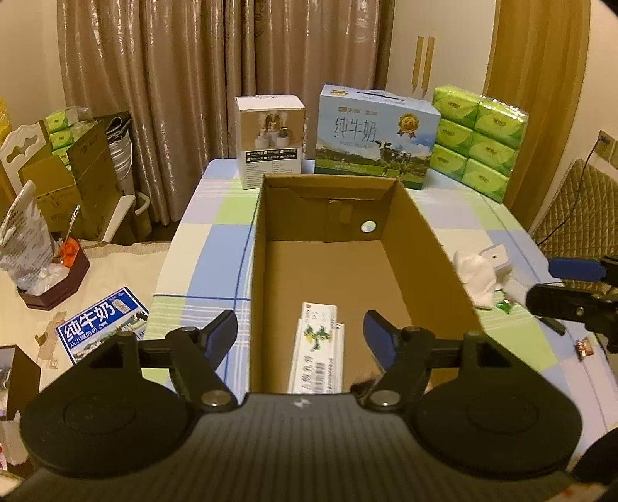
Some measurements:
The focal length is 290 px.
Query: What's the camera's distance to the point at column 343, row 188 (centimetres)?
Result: 43.0 centimeters
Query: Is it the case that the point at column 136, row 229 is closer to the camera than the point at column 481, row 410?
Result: nope
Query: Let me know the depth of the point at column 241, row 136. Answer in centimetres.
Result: 53.4 centimeters
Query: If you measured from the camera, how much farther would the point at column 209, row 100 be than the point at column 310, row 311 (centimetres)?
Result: 99.5 centimeters
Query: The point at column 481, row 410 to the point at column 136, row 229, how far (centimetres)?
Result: 160.5 centimeters
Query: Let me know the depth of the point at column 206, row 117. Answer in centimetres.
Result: 135.5 centimeters
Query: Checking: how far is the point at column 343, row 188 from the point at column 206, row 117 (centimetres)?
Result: 123.3 centimeters
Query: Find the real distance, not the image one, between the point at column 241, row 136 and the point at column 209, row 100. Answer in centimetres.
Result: 101.7 centimeters
